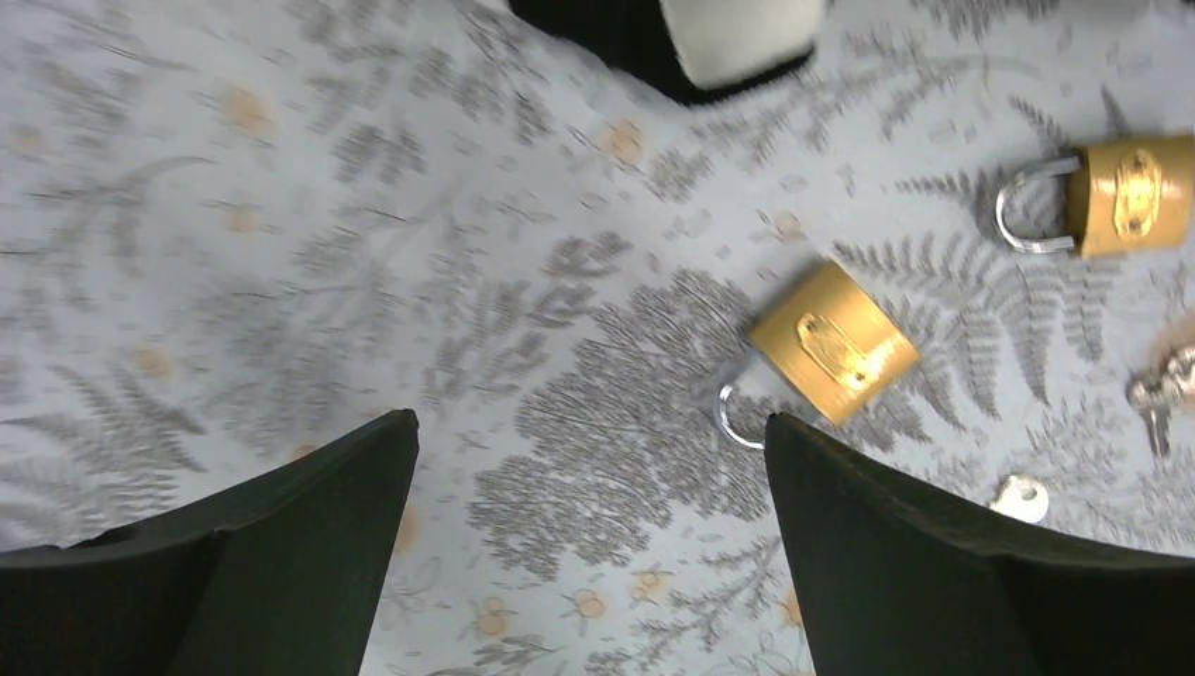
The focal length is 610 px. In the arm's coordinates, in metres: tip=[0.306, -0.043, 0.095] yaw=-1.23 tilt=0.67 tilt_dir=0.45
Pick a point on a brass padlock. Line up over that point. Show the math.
Brass padlock: at (1130, 183)
Going straight down, the gripper lands at: (614, 345)
Offset right in the image ≈ 0.167 m
Offset up in the image ≈ 0.060 m
Image right, in the arm's axes = (cos(yaw), sin(yaw)) = (cos(-1.23), sin(-1.23)) = (0.334, -0.942)
Image up, in the arm's axes = (-sin(yaw), cos(yaw)) = (0.942, 0.334)
Move = offset right × image right + offset up × image up = 0.167 × (0.334, -0.942) + 0.060 × (0.942, 0.334) = (0.112, -0.137) m
Target = tip + move = (0.306, -0.043) + (0.112, -0.137) = (0.418, -0.180) m
Distance to move = √(0.112² + (-0.137)²) = 0.177 m
Lined up before moving (within 0.02 m)? 0.177 ≥ 0.02, so no
